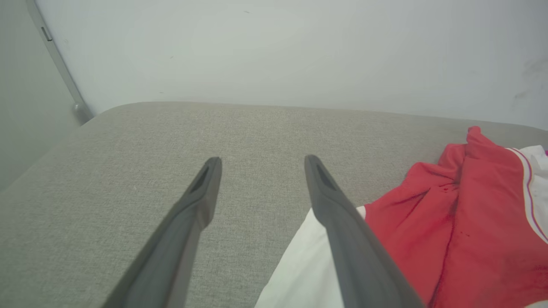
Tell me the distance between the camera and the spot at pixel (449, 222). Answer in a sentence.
I'd estimate 21.2 centimeters.
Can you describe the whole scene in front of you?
Two dark gripper fingers reach out over a flat, grey, fabric-like surface with a pale wall behind it. Crumpled red and white cloth lies on the right side, with a thin red stripe on the white part at the far right. The left side of the surface is bare.
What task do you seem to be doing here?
Probably handling or folding clothes
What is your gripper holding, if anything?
Nothing; its fingers are open
